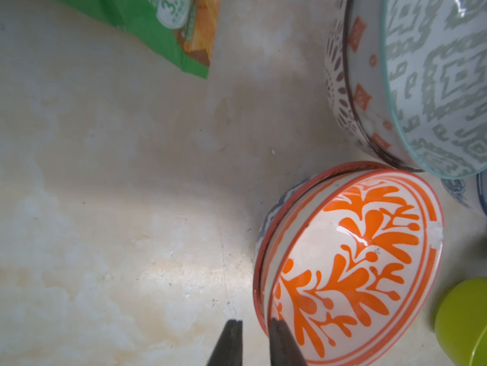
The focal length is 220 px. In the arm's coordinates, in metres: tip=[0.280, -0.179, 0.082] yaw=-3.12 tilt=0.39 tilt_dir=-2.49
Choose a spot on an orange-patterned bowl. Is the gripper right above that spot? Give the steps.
Orange-patterned bowl: pixel (353, 255)
Spot straight below the gripper: (217, 250)
Gap right in the picture ≈ 0.097 m
Gap up in the picture ≈ -0.005 m
Picture right, in the arm's axes = (cos(yaw), sin(yaw)) = (cos(-3.12), sin(-3.12)) = (-1.000, -0.022)
Picture up, in the arm's axes = (-sin(yaw), cos(yaw)) = (0.022, -1.000)
Move = gap right × picture right + gap up × picture up = 0.097 × (-1.000, -0.022) + (-0.005) × (0.022, -1.000) = (-0.097, 0.003) m
New position = tip + move = (0.280, -0.179) + (-0.097, 0.003) = (0.183, -0.176) m
Length of the move = √((-0.097)² + 0.003²) = 0.097 m
Lined up (within 0.02 m)? 0.097 ≥ 0.02, so no
